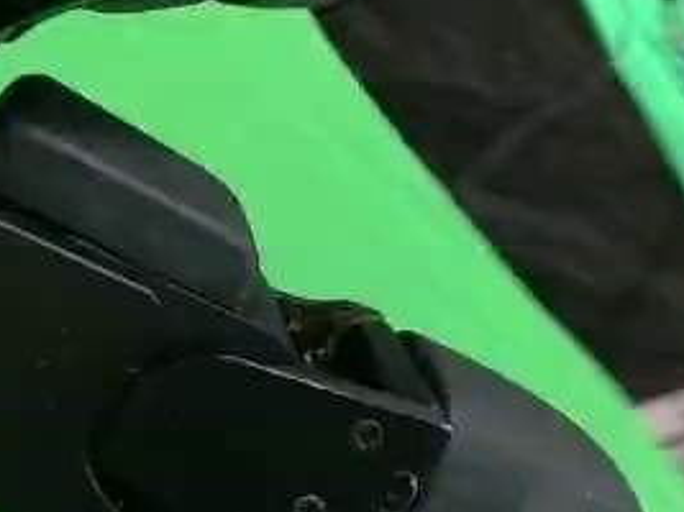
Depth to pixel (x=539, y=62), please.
99.9 cm

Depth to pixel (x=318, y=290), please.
44.0 cm

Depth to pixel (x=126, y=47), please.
41.8 cm

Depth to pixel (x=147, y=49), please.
42.9 cm

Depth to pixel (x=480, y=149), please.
106.1 cm

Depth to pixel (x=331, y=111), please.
54.2 cm

